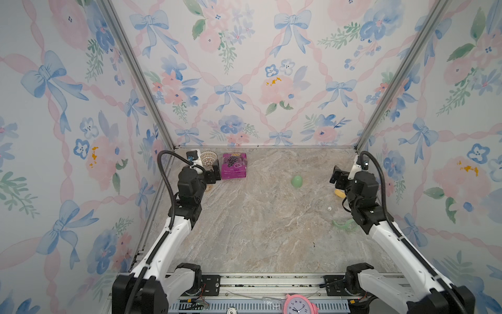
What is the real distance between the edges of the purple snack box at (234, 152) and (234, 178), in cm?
15.3
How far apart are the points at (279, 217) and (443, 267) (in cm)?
62.0
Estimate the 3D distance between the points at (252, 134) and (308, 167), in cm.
39.3
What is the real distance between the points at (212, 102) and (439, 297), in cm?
106.9
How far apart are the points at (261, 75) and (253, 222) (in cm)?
69.9
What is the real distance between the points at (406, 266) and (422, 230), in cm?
47.1
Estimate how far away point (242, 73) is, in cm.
92.6
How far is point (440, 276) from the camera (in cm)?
41.2
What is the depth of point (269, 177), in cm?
109.1
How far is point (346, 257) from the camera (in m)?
0.830
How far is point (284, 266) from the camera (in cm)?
80.7
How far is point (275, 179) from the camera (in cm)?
107.9
